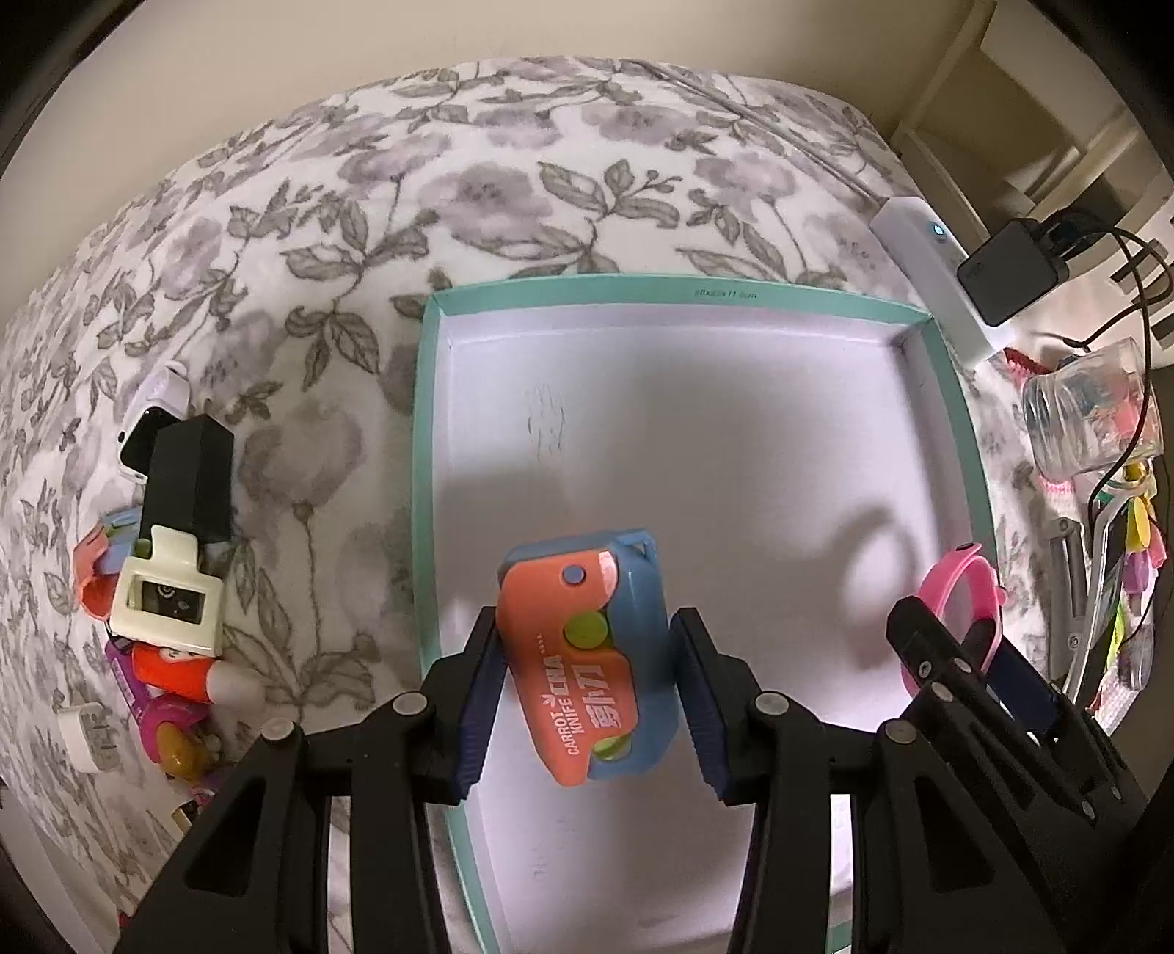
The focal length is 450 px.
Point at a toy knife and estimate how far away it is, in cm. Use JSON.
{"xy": [587, 660], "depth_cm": 9.8}
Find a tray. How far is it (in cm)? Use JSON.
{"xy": [428, 470], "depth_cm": 13.7}
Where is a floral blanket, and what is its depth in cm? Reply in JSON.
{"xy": [439, 191], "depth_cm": 18.9}
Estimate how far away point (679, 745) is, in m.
0.14
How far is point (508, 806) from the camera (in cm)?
13.6
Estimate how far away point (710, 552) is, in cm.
15.8
